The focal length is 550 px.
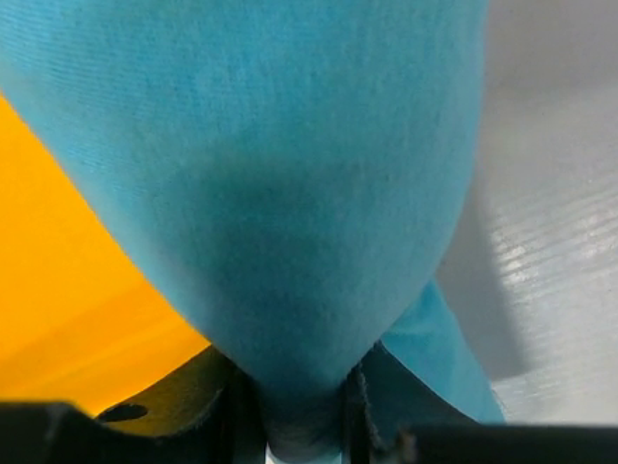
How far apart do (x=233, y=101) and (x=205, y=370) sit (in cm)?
4.5

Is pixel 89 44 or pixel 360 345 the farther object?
pixel 360 345

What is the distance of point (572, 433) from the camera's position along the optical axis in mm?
32

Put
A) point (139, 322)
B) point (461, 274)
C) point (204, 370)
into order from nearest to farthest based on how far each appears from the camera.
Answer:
1. point (204, 370)
2. point (461, 274)
3. point (139, 322)

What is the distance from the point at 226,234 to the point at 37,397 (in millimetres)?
328

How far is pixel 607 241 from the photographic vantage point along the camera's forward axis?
0.20m

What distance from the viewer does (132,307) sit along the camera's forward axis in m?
0.29

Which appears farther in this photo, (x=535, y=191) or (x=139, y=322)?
(x=139, y=322)

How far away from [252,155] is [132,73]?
0.02 meters

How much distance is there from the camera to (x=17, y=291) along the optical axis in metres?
0.31

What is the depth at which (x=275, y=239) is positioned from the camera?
0.271ft

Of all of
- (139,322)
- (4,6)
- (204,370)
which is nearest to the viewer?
(4,6)

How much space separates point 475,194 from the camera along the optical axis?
205 mm

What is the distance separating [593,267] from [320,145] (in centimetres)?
16.3

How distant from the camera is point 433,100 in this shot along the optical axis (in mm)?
84

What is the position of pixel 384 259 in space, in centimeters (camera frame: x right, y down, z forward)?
(1.3, 0.5, 9.2)

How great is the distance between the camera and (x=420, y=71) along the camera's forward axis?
80mm

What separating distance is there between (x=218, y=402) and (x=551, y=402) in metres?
0.20

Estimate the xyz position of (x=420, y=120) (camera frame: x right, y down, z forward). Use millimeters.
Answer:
(17, -17, 84)

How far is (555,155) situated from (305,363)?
13.6 centimetres

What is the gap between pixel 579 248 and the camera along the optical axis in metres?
0.20

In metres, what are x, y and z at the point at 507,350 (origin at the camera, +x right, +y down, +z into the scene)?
(0.084, 0.050, 0.227)

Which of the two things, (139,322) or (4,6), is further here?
(139,322)
